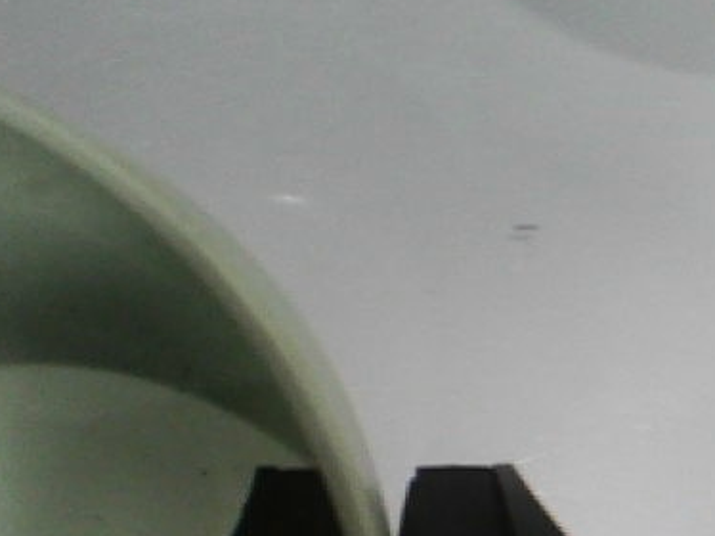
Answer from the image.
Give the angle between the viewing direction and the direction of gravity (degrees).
5
